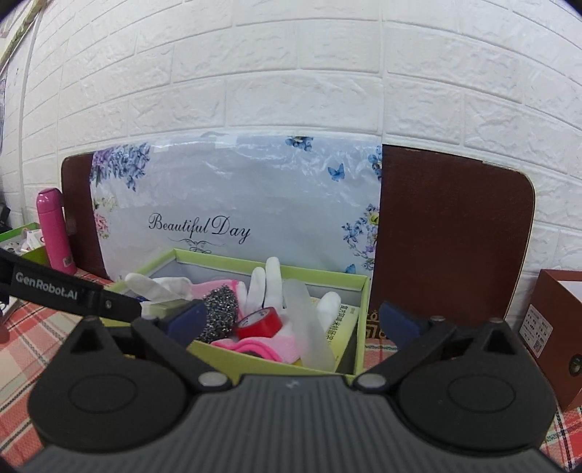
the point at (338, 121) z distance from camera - 11.6 in
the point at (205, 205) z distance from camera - 13.4 in
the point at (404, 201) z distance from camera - 11.0 in
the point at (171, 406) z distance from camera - 1.7 in
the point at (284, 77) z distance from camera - 11.6 in
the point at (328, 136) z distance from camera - 11.9 in
